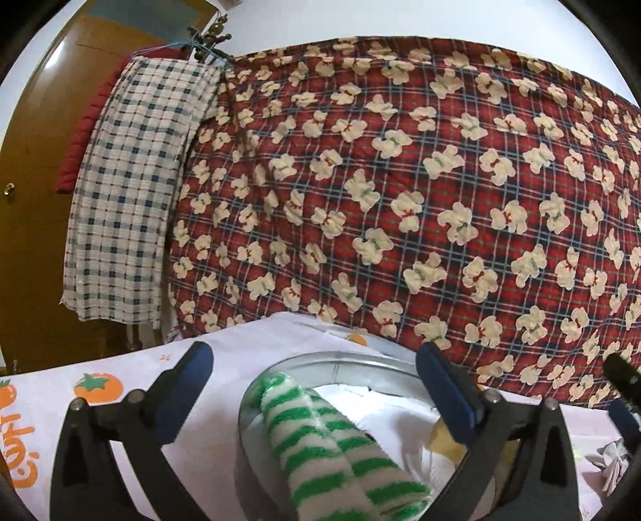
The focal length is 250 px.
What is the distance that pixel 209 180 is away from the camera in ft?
2.249

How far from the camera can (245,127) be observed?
572 millimetres

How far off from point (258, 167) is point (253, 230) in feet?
0.563

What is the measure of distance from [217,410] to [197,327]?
554mm

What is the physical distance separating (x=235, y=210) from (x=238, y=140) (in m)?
0.226

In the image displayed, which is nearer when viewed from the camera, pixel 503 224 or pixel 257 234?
pixel 503 224

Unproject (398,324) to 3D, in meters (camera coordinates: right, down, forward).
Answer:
(0.162, 0.097, 0.443)

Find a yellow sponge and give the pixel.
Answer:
(441, 436)

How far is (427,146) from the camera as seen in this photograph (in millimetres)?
380

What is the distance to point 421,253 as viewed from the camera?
40.2 centimetres

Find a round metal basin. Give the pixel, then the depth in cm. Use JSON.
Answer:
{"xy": [333, 363], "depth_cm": 29.7}

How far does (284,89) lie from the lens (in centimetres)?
54.0

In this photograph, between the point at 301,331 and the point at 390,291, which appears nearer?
the point at 390,291

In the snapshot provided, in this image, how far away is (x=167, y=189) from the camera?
659mm

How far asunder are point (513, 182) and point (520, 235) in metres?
0.096

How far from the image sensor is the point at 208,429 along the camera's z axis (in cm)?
18.9

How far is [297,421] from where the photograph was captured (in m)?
0.153

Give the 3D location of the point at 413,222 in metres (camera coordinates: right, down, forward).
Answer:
(0.178, -0.092, 0.402)

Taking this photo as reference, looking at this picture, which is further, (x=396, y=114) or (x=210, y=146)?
(x=210, y=146)
